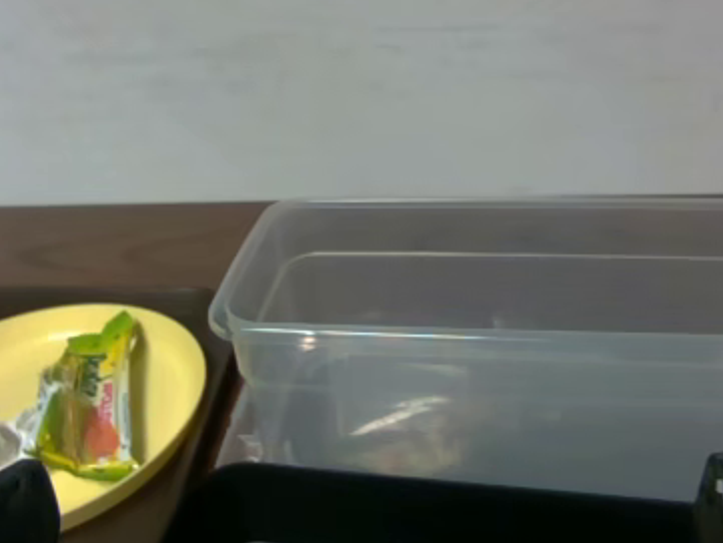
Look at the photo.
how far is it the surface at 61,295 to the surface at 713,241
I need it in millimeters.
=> It comes to 421 millimeters.
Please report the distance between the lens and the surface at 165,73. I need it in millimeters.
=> Estimated at 573 millimeters.
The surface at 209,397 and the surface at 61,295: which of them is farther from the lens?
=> The surface at 61,295 is further.
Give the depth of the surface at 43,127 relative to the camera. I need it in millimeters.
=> 606 millimeters, roughly.
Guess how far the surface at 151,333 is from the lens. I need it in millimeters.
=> 406 millimeters from the camera.
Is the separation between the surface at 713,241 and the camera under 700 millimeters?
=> yes
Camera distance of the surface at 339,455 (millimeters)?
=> Looks like 302 millimeters.
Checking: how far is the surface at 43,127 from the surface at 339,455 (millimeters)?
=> Straight line: 472 millimeters.
